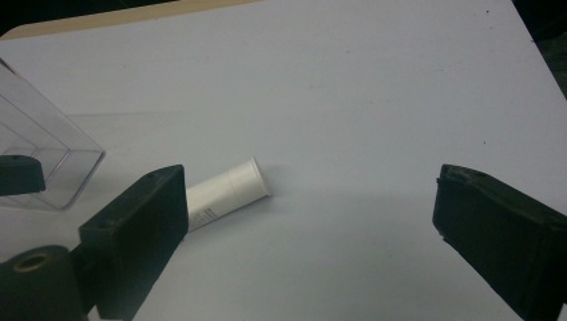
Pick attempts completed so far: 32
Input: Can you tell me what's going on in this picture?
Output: A white cylindrical tube lies on a pale tabletop between two dark gripper fingers, with part of a clear plastic container at the left edge.
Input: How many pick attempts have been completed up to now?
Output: So far, 32 pick attempts have been completed.
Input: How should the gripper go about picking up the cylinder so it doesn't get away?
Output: Grip gently across its sides; it may roll.
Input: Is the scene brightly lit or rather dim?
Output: Rather dim, with soft shadows.
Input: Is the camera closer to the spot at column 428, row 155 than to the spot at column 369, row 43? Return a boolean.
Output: True
